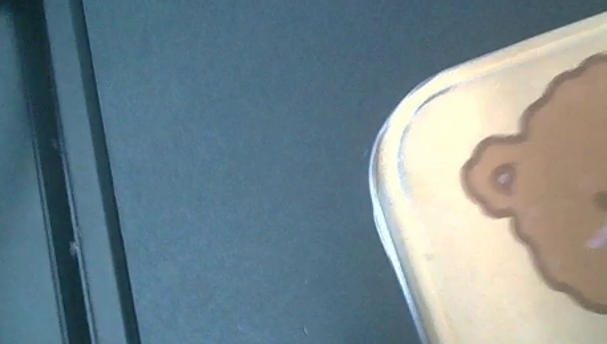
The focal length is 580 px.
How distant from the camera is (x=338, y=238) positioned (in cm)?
16.3

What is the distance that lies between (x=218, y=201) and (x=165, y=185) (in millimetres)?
16

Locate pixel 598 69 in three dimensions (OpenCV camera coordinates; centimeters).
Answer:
(5.9, -2.0, 10.8)

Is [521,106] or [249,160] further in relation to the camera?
[249,160]

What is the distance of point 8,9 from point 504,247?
0.529ft

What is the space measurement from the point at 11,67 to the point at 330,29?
0.097 meters

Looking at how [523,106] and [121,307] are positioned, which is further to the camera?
[121,307]

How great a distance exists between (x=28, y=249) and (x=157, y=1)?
0.269ft

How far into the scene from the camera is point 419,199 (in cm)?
11.1

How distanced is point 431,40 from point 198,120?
7.4cm

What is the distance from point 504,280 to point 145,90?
0.118 metres

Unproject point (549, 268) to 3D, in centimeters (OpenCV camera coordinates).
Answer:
(4.7, 1.8, 10.5)

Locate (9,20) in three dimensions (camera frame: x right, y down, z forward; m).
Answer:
(-0.088, -0.046, 0.181)

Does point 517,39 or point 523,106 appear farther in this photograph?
point 517,39

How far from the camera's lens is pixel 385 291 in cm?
16.0

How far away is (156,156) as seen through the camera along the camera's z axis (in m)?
0.172

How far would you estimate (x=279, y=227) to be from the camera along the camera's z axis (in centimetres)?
16.5

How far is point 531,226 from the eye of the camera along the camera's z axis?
0.107 metres

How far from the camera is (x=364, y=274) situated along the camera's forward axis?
0.161 meters

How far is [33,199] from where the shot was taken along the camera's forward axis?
0.172m

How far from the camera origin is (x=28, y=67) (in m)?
0.179
